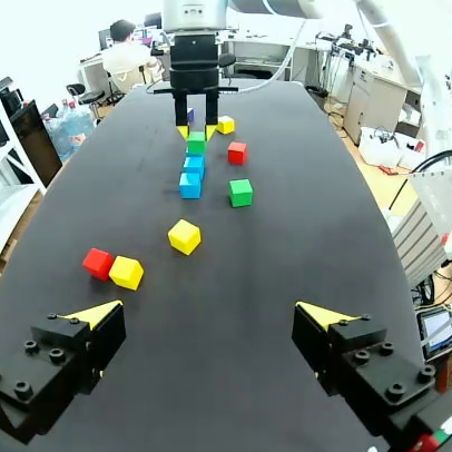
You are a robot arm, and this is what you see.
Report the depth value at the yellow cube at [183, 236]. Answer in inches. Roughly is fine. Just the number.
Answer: 12
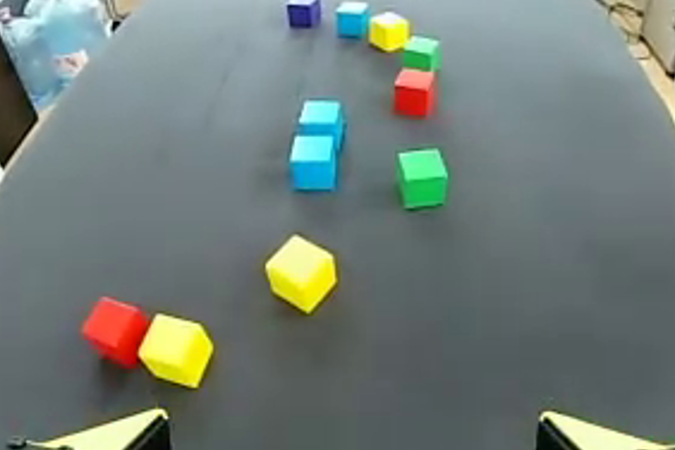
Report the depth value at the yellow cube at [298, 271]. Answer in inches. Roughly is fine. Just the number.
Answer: 12
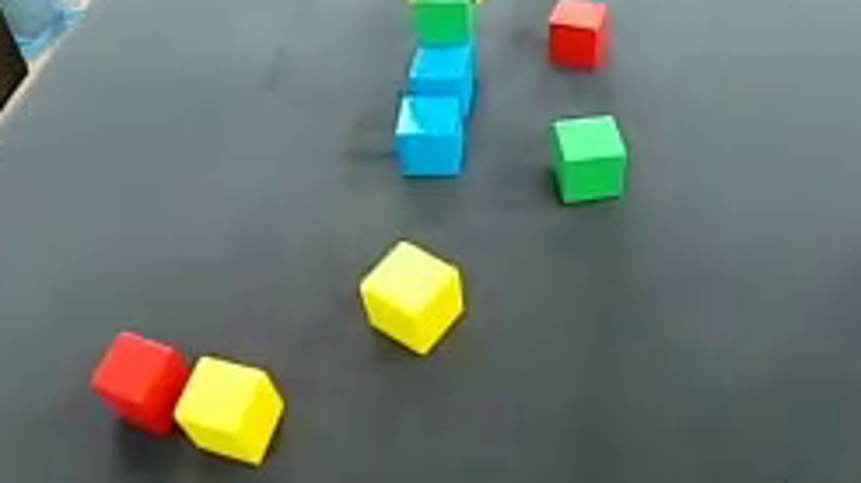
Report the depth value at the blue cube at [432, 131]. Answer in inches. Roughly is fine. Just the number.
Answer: 15
